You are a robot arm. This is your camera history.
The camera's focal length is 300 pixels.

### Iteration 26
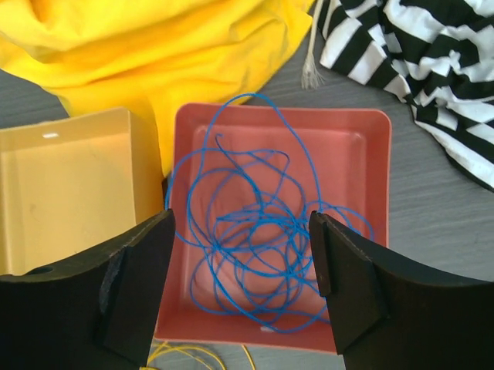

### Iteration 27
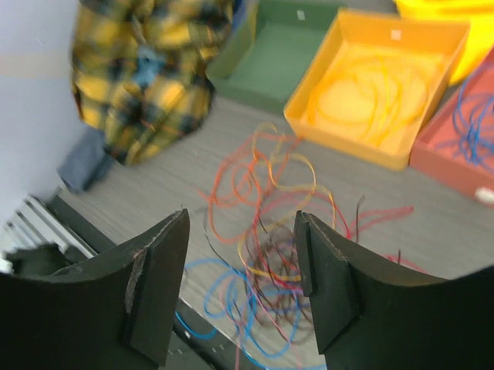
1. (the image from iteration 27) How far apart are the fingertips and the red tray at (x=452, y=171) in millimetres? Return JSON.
{"answer_mm": 319}
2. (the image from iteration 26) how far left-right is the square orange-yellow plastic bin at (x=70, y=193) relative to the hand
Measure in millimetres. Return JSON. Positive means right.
{"right_mm": -183}
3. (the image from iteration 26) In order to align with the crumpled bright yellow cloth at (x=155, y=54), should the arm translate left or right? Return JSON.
{"answer": "left"}
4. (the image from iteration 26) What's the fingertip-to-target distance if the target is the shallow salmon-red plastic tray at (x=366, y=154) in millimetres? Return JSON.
{"answer_mm": 195}
